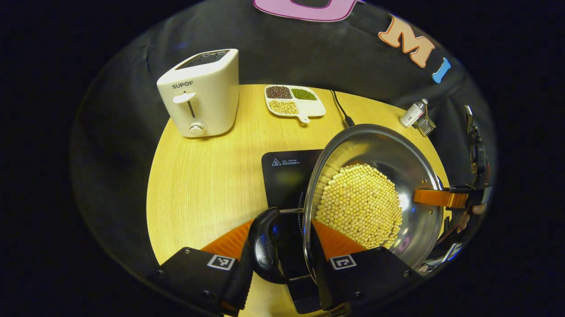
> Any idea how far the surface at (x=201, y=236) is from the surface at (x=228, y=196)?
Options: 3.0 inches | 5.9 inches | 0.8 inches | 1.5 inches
3.0 inches
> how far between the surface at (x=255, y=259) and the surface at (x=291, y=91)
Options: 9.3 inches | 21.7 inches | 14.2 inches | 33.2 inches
14.2 inches
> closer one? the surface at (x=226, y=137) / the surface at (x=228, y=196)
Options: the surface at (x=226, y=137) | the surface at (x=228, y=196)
the surface at (x=228, y=196)
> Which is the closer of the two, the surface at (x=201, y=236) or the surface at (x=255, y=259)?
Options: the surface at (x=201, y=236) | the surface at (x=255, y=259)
the surface at (x=255, y=259)
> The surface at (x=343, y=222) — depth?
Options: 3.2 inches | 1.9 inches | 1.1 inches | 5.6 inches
5.6 inches
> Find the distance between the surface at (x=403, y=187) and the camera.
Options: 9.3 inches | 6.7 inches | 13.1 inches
6.7 inches
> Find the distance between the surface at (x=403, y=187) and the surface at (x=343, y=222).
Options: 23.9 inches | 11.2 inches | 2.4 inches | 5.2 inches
5.2 inches
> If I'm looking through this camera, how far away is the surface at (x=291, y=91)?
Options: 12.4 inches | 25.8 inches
12.4 inches
